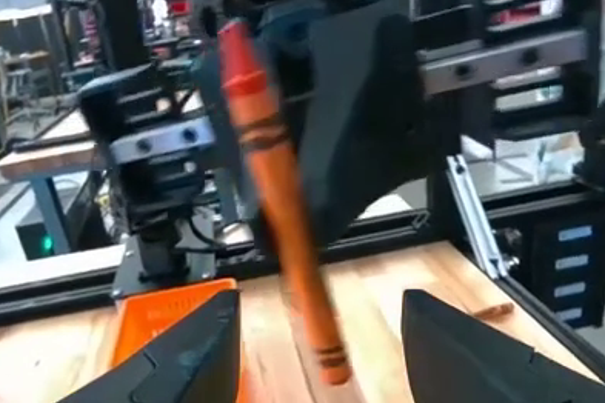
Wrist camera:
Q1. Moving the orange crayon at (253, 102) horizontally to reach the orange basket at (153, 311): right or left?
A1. left

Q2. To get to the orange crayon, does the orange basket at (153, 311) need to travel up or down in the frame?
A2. up

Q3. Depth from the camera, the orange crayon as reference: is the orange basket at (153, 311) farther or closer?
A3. farther

